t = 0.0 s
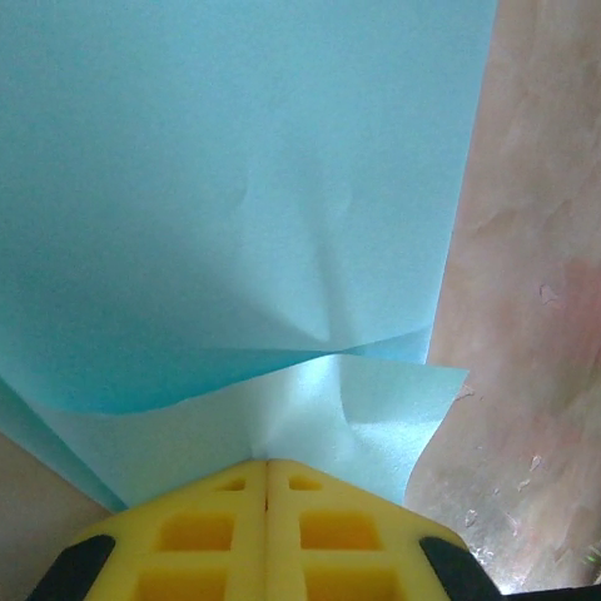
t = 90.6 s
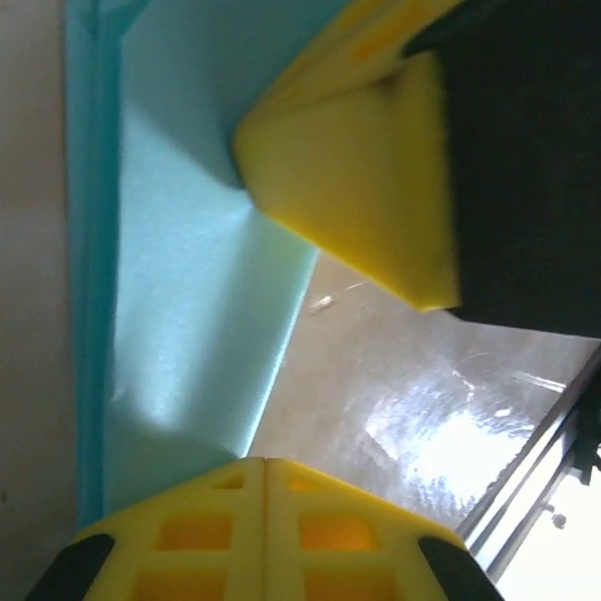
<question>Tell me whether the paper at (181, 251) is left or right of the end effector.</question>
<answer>left</answer>
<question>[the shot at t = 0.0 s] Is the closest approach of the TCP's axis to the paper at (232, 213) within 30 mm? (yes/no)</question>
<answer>no</answer>
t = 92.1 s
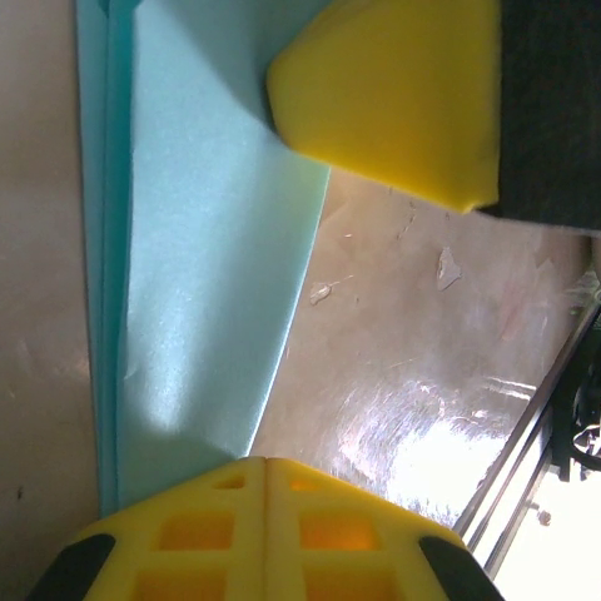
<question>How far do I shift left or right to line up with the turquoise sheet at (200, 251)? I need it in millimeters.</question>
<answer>left by 11</answer>
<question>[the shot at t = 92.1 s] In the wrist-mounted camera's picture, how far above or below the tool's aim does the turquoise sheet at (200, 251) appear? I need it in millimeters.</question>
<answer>up by 44</answer>
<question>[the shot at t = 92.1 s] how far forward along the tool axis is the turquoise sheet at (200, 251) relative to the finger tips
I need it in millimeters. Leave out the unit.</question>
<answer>8</answer>
